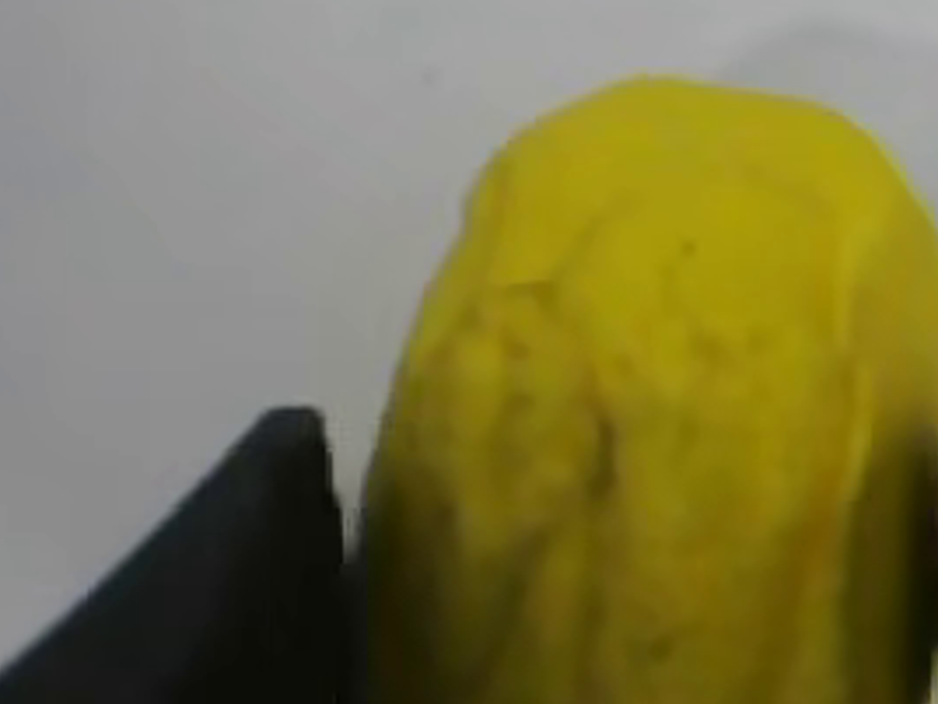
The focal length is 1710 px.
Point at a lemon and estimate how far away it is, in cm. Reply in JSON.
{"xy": [659, 509], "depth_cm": 10.4}
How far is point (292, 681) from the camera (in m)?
0.10
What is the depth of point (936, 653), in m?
0.12
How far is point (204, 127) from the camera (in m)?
0.17
